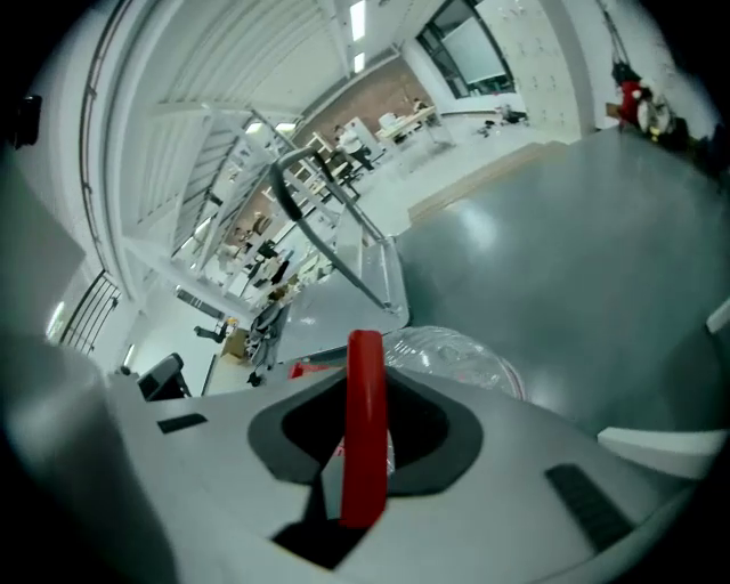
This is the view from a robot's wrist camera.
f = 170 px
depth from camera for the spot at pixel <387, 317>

Maybe 0.755 m.

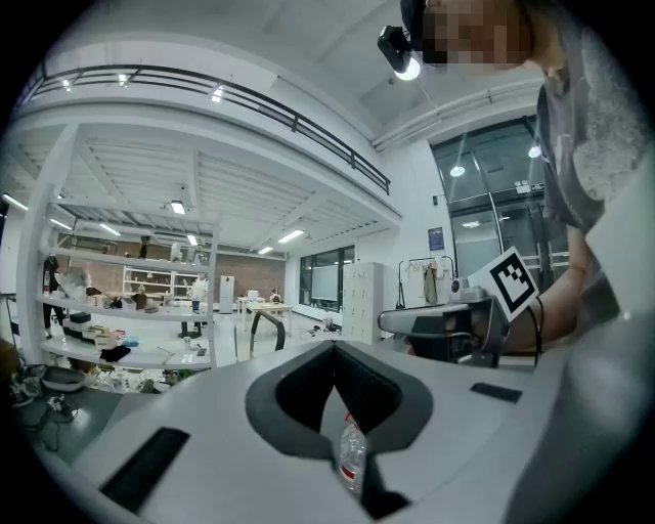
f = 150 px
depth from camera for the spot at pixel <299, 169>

Maybe 1.675 m.

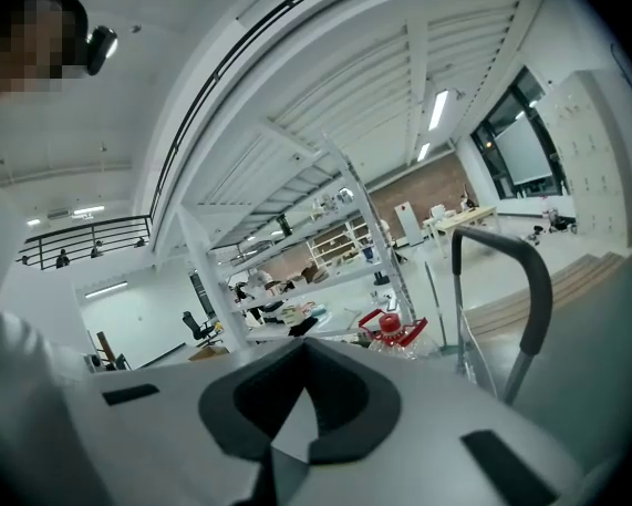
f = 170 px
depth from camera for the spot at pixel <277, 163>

Maybe 2.634 m.

